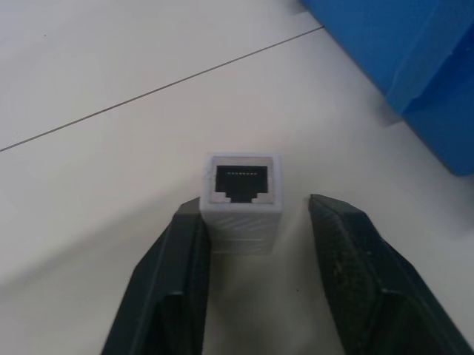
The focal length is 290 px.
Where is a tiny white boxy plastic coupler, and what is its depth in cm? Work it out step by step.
Location: (244, 204)
Opposite edges: (200, 203), (281, 203)
Size in pixels = 281 - 200 = 81 px
True size: about 2.1 cm
Distance from the camera = focal length * true size / size in pixels = 290 * 2.1 / 81 = 7.5 cm
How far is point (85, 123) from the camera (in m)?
0.13
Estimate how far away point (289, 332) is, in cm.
8.6
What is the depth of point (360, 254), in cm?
6.5
